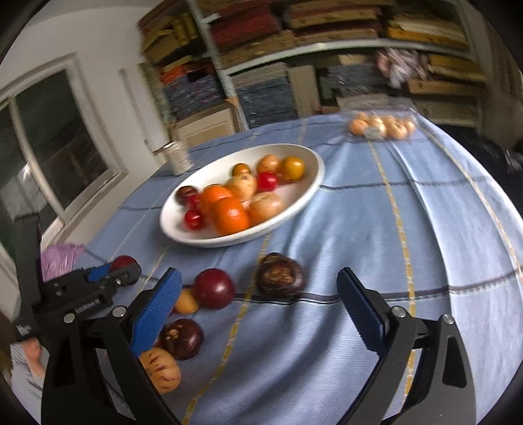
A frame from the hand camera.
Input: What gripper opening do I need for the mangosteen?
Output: 44mm
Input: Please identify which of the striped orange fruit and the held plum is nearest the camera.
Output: the striped orange fruit
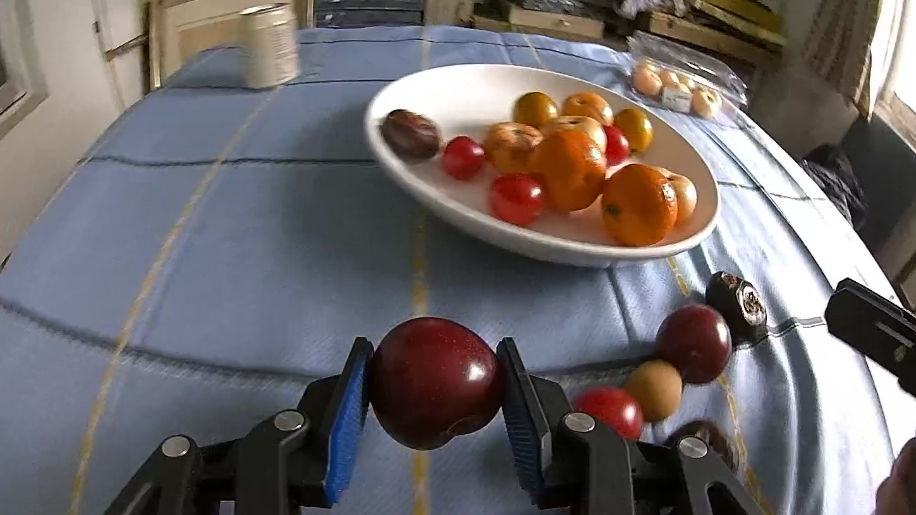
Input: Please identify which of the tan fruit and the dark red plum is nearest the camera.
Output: the dark red plum
